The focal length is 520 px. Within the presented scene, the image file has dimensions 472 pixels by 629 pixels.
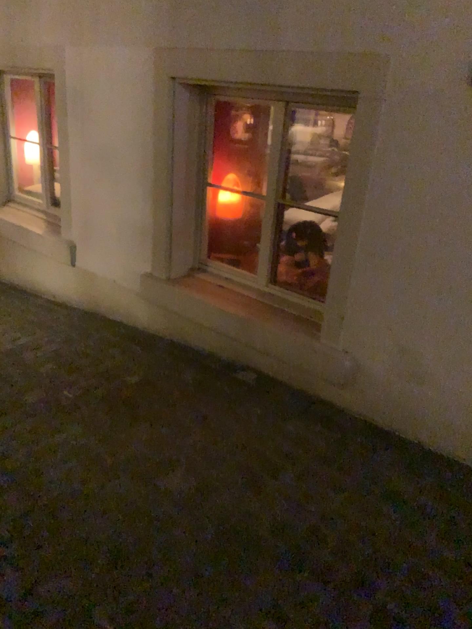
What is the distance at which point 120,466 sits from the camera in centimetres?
197

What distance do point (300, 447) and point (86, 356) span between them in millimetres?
1323

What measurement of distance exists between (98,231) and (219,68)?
1343mm

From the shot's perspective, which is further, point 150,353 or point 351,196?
point 150,353

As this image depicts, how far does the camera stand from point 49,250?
3725 millimetres

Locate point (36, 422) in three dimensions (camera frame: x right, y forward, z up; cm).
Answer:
(-85, 224, -49)

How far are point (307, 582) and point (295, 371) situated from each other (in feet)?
3.50

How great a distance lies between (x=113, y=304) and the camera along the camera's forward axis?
3.33 metres

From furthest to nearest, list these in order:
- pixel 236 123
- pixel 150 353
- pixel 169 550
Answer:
pixel 150 353, pixel 236 123, pixel 169 550

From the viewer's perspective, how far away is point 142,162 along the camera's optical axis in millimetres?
2855

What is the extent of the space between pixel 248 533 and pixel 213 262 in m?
1.71

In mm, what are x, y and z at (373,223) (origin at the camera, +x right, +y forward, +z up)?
(544, 2059, 330)

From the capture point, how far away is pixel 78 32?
114 inches

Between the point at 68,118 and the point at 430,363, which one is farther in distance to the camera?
the point at 68,118

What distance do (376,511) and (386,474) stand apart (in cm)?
20

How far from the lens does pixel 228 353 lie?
2744mm

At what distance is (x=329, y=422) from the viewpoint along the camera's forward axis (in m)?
2.27

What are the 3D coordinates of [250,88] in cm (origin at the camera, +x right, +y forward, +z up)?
(7, 234, 98)

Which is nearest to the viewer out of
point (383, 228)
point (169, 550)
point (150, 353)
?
point (169, 550)

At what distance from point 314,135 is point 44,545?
1946 mm

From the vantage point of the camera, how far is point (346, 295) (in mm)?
2215

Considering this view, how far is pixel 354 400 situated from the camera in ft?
7.58

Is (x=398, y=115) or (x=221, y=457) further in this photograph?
(x=221, y=457)
